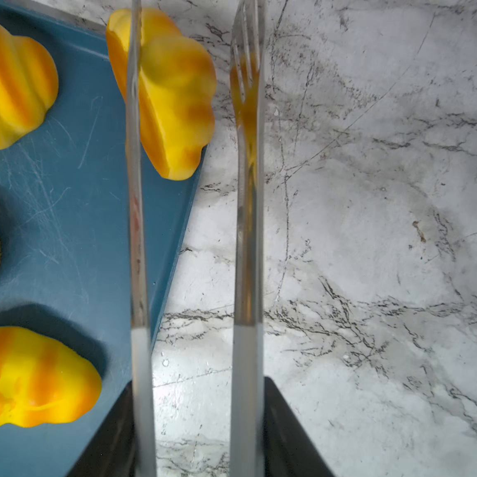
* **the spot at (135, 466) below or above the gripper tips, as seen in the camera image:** below
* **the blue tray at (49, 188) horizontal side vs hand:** left
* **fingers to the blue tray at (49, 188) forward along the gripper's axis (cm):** 13.1
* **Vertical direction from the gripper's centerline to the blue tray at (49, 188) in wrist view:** up
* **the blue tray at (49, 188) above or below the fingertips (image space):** above
